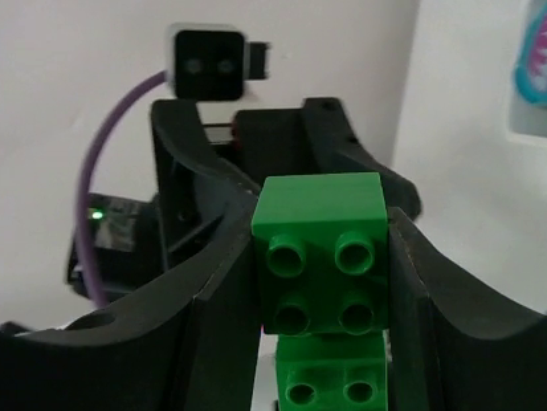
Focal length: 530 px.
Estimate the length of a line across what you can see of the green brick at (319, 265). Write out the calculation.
Actual size ~ 4.2 cm
Opposite edges: (319, 175), (319, 332)
Size in the image = 332 - 175 = 157 px
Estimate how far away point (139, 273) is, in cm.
30.2
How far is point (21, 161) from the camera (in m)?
0.701
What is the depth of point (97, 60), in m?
0.696
